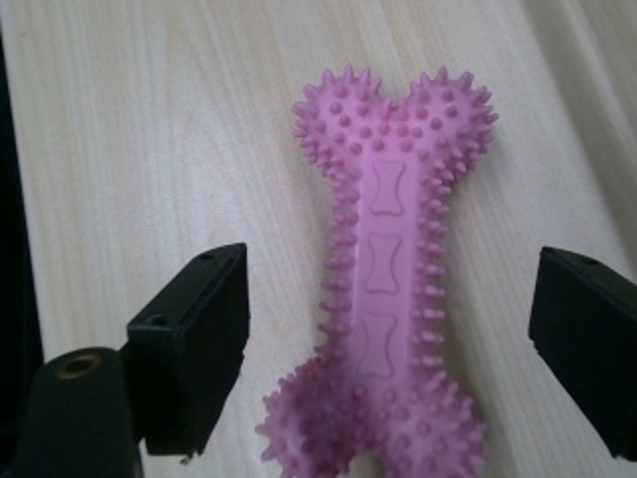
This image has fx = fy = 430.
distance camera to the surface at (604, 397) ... 7.1 centimetres
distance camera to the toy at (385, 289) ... 11.1 centimetres
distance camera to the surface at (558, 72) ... 14.2 centimetres
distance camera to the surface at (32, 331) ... 24.1 centimetres
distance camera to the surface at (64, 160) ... 16.8 centimetres
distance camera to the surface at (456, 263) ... 13.6 centimetres
